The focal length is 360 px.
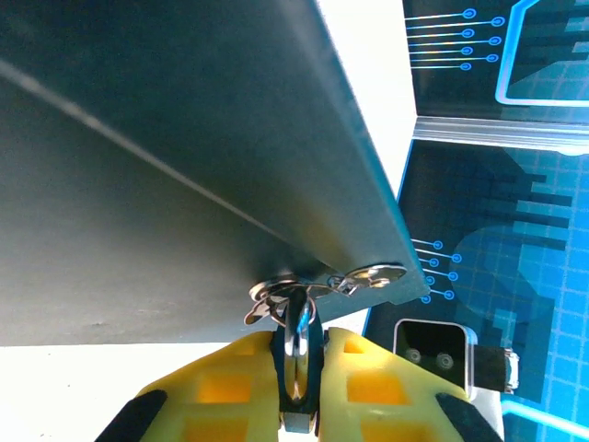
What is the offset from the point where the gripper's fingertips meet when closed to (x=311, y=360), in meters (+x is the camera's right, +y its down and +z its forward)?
(0.002, -0.007, -0.024)

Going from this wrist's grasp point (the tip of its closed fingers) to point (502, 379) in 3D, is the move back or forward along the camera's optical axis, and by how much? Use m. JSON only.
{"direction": "forward", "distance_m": 0.094}

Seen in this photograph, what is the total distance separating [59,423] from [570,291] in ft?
2.422

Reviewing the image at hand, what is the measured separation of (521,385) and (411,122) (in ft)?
1.662

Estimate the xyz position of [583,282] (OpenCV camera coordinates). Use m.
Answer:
(0.497, 0.106, 0.609)

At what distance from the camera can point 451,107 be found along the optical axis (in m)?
0.727

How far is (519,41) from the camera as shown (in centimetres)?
54.0

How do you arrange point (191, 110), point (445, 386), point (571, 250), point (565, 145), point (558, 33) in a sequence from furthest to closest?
point (565, 145)
point (571, 250)
point (558, 33)
point (445, 386)
point (191, 110)

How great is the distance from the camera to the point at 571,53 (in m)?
0.533

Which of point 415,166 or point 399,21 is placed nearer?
point 399,21

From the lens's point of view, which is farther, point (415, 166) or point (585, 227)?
point (415, 166)

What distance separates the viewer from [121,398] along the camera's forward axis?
180mm

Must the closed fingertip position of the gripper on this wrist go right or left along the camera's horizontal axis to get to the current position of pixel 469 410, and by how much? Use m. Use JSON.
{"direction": "right", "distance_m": 0.027}

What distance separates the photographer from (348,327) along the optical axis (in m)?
0.554

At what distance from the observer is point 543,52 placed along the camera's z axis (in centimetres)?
54.5

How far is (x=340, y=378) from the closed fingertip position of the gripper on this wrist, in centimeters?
2.7

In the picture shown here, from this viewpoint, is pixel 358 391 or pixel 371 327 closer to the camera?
pixel 358 391

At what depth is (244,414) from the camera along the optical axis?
5.7 cm

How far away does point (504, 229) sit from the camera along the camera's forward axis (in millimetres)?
682

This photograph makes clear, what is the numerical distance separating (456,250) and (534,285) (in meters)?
0.140

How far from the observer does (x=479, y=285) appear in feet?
2.186

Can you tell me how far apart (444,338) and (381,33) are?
1.271 feet

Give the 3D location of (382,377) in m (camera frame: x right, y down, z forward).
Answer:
(0.017, 0.031, 0.070)

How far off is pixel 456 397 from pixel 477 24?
2.042ft

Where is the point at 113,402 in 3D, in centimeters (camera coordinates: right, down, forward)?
(-9.0, 9.1, 17.6)

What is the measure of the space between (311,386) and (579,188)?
79.3 centimetres

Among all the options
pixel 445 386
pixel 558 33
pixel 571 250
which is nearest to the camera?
pixel 445 386
